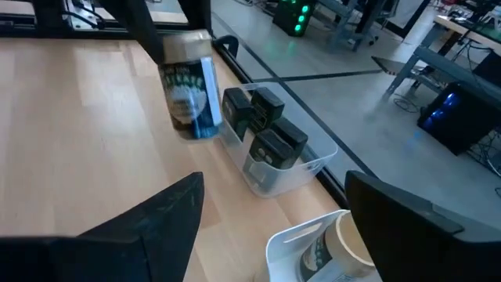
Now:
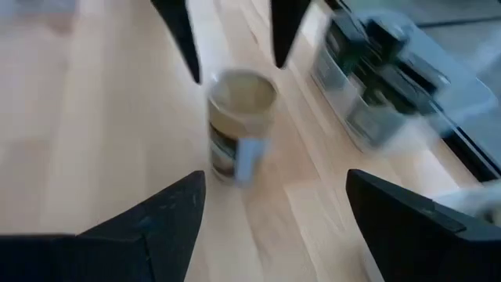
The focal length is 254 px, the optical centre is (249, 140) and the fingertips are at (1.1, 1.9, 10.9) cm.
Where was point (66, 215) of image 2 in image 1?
out of view
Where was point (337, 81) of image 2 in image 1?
[234, 139]
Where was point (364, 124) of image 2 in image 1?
[256, 174]
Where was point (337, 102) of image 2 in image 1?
[236, 156]
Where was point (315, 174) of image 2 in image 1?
[218, 217]
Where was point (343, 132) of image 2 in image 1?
[241, 180]
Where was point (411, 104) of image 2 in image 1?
[283, 159]
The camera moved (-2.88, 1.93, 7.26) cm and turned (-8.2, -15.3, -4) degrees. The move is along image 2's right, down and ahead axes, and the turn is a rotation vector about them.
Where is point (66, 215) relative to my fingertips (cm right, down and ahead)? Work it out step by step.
In image 1: out of view, so can't triangulate
Estimated depth ≈ 24.0 cm
Right of the camera ≈ -17.6 cm
Down from the camera ≈ 7.1 cm
Offset = (right, down, depth) − fingertips = (-17.6, 7.1, 24.0) − (1.1, 1.9, 10.9) = (-18.7, 5.2, 13.1) cm
Between the fingers? no
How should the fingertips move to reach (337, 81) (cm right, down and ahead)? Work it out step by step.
In image 1: (234, 139)
Lens distortion: small
With the camera's turn undone = (234, 139) rotated by (8.2, 15.3, 4) degrees = (304, 103)
Shift in x = 304 − 337 = -33 px
Pixels from centre = 304 − 249 = 55 px
Depth = (focal length × move right − pixels from centre × move ahead) / shift = (254 × (-2.88) − 55 × 7.26) / (-33) = (-731.52 − 399.3) / (-33) = -1130.82 / (-33) = 34.3 cm
Right of the camera ≈ 11.8 cm
Down from the camera ≈ -8.1 cm
Offset = (right, down, depth) − fingertips = (11.8, -8.1, 34.3) − (1.1, 1.9, 10.9) = (10.7, -10.0, 23.4) cm
Between the fingers? no
